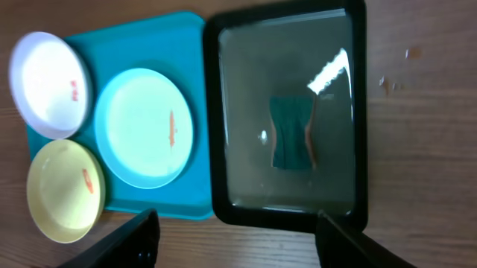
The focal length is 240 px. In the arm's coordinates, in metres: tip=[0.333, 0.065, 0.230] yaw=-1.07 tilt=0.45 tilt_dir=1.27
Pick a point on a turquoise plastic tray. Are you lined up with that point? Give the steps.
Turquoise plastic tray: pixel (154, 44)
Where the gripper would land: (293, 142)
Error right in the picture ~ -0.217 m
Error up in the picture ~ 0.139 m
Picture right, in the arm's axes = (cos(yaw), sin(yaw)) = (cos(-1.07), sin(-1.07)) = (0.480, -0.877)
Picture up, in the arm's axes = (-sin(yaw), cos(yaw)) = (0.877, 0.480)
Move = error right * picture right + error up * picture up = -0.217 * (0.480, -0.877) + 0.139 * (0.877, 0.480) = (0.018, 0.257) m
New position = tip + move = (0.333, 0.065) + (0.018, 0.257) = (0.351, 0.322) m
Length of the move = sqrt(0.018**2 + 0.257**2) = 0.258 m
Lined up (within 0.02 m)? 0.258 >= 0.02, so no
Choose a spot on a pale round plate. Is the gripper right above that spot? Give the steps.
Pale round plate: pixel (143, 119)
Where the gripper would land: (293, 142)
Error right in the picture ~ -0.239 m
Error up in the picture ~ 0.022 m
Picture right, in the arm's axes = (cos(yaw), sin(yaw)) = (cos(-1.07), sin(-1.07)) = (0.480, -0.877)
Picture up, in the arm's axes = (-sin(yaw), cos(yaw)) = (0.877, 0.480)
Move = error right * picture right + error up * picture up = -0.239 * (0.480, -0.877) + 0.022 * (0.877, 0.480) = (-0.095, 0.220) m
New position = tip + move = (0.333, 0.065) + (-0.095, 0.220) = (0.238, 0.285) m
Length of the move = sqrt((-0.095)**2 + 0.220**2) = 0.240 m
Lined up (within 0.02 m)? 0.240 >= 0.02, so no
